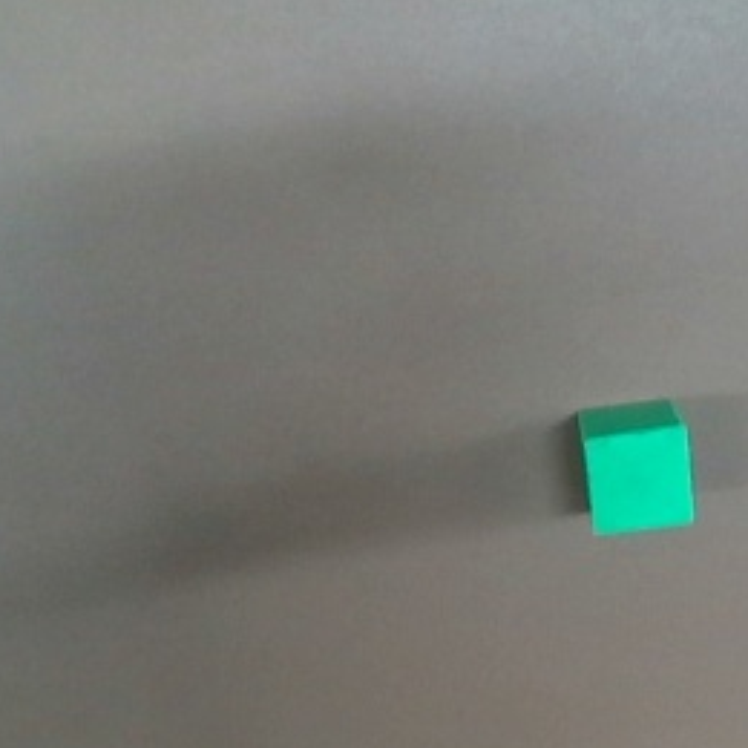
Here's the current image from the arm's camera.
Estimate the green cube near column 634, row 444's real width, not how big it looks in the image. Answer: 3.6cm
